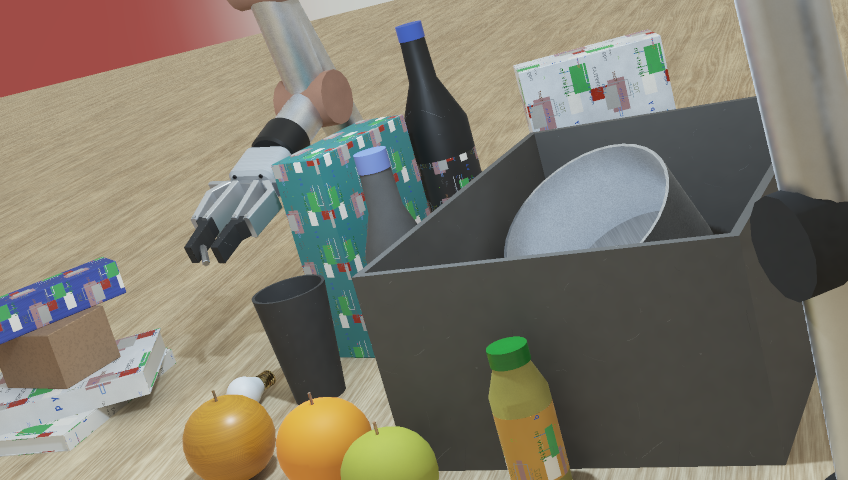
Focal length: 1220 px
Quick one: depth of the bulb located at (x=252, y=385)? Report lengths in millimetres. A rough figure will do. Just the number. 1193
Give me the depth of the spot at (x=733, y=222). Report lengths in millimetres. A rough figure will do. Just the number. 1206
Quick one: depth of the spot at (x=621, y=84)? Report lengths in millimetres. A rough figure will do. Just the number. 1390
The bottle located at (x=525, y=414) or the cup located at (x=302, y=335), which one's closer? bottle
which one closer to camera, the spot at (x=295, y=402) or the spot at (x=846, y=448)? spot at (x=846, y=448)
What's the depth of the box located at (x=60, y=352) in this frame? Report lengths in millimetres. A rough figure will do. Just the number. 1271
From where this photo was taken, how far away is the spot at (x=504, y=251)? Report lengths in millimetres. A rough figure will do. Just the number. 1123
